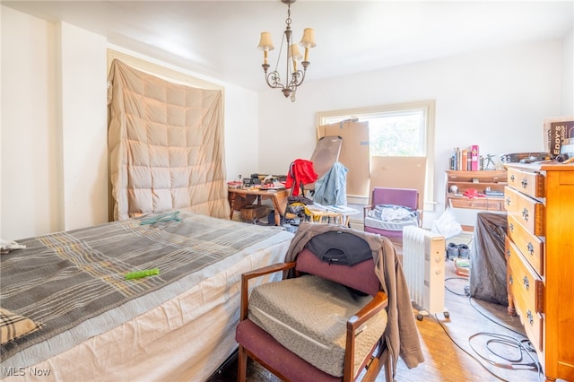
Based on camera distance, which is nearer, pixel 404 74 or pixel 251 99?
pixel 404 74

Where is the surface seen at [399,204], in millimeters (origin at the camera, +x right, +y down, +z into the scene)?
(1495, 173, 3301)

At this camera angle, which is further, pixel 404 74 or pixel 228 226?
pixel 404 74

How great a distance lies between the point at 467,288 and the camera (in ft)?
7.61

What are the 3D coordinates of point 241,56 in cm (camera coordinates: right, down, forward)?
(-59, -176, 324)

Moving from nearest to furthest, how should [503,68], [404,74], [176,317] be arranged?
[176,317] < [503,68] < [404,74]

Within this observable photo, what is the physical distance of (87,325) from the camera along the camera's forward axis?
0.88 metres

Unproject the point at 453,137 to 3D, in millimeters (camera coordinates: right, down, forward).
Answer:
(2263, -726, 3379)

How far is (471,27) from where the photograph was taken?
100 inches

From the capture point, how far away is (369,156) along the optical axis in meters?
3.95

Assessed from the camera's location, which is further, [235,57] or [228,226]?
[235,57]

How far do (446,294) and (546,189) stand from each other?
1.53 metres

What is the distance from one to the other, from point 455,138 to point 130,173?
4092 mm

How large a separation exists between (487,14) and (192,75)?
358 centimetres

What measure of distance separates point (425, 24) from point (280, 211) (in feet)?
9.06

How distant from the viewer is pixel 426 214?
11.8ft

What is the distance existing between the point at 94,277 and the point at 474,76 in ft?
14.3

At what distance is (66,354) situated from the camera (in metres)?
0.78

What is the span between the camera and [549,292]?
3.73 ft

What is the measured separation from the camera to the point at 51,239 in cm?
178

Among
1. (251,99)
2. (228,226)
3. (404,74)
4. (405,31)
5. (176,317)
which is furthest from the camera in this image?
(251,99)

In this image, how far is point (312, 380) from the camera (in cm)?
93

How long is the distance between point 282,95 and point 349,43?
201 cm
